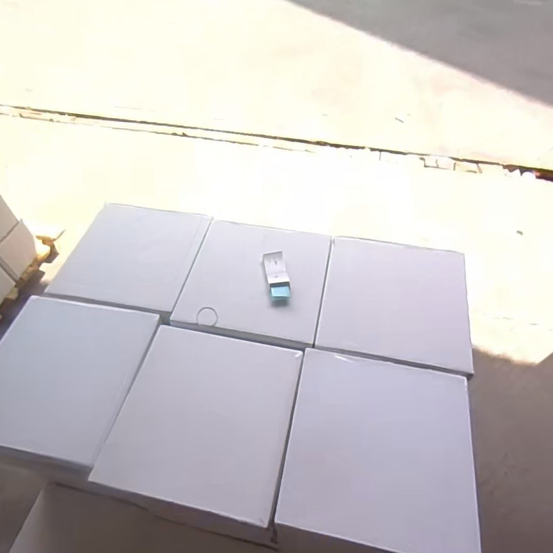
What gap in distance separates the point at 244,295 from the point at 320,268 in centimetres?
19.1

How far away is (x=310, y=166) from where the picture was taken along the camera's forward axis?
2235 mm

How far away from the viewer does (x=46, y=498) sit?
107.3cm

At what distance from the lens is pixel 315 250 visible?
0.98 metres

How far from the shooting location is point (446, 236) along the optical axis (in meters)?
1.90

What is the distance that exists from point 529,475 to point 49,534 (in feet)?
4.54

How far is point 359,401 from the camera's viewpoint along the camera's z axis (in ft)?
2.56

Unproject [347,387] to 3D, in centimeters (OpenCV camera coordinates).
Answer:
(14.0, 22.1, 79.1)

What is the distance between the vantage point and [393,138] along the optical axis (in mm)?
2560

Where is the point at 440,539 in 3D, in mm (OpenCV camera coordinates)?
(261, 418, 632)

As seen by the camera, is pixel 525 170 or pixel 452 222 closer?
pixel 452 222

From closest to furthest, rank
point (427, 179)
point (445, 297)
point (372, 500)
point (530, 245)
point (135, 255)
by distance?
point (372, 500) → point (445, 297) → point (135, 255) → point (530, 245) → point (427, 179)

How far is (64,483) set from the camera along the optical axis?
3.582 ft

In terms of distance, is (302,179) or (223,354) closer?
(223,354)

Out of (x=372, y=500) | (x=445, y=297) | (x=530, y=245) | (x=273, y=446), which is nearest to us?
(x=372, y=500)

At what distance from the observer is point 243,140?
2277 millimetres

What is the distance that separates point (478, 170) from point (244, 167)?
128.8 cm

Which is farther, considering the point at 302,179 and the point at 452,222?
the point at 302,179

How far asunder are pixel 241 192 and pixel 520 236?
1473 mm

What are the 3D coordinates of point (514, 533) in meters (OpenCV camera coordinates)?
(0.671, 0.725, 1.122)

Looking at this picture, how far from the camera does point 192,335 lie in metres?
0.84

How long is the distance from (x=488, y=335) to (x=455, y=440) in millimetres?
937

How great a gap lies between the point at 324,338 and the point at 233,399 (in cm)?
22.6
